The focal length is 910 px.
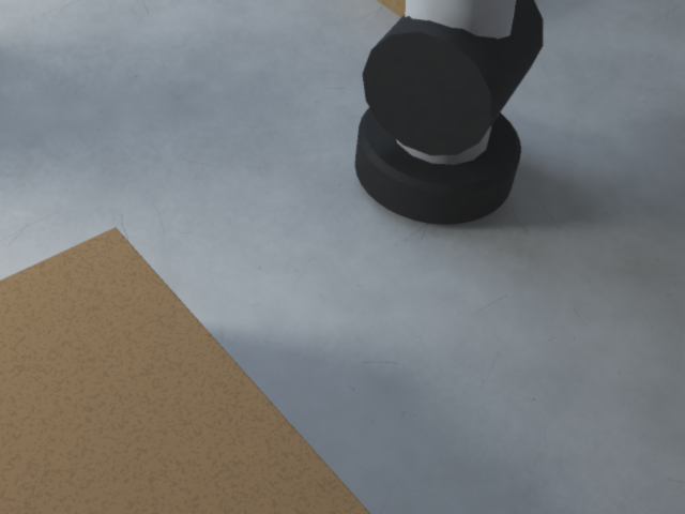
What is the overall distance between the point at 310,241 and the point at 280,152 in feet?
0.284

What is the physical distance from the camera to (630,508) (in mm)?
458

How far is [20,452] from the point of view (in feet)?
1.211

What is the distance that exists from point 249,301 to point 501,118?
0.710ft

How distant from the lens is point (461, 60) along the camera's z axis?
0.499m

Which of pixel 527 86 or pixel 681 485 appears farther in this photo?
pixel 527 86

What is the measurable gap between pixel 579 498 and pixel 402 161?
0.757ft

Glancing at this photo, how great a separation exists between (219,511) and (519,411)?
19.8 cm

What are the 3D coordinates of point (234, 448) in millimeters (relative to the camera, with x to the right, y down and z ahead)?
(-45, 80, 378)

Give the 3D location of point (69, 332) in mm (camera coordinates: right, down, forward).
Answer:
(-124, 34, 412)

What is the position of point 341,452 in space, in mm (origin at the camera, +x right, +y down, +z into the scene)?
(0, 100, 467)

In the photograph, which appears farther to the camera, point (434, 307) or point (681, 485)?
point (434, 307)

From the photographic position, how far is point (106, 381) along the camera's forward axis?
0.396 meters

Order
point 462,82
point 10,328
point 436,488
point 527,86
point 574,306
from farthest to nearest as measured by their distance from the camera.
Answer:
point 527,86
point 574,306
point 462,82
point 436,488
point 10,328

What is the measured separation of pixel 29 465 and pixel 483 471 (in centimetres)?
22.4

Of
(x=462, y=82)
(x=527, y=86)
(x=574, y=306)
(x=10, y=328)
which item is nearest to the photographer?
(x=10, y=328)

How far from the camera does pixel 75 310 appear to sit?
42.1 centimetres

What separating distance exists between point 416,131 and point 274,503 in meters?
0.263

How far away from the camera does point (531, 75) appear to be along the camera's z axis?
2.330 ft

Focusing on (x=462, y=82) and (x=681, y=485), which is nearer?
(x=681, y=485)

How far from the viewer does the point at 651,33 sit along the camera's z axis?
765 millimetres

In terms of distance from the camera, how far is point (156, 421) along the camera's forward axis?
1.260ft

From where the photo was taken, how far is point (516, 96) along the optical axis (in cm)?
68.9
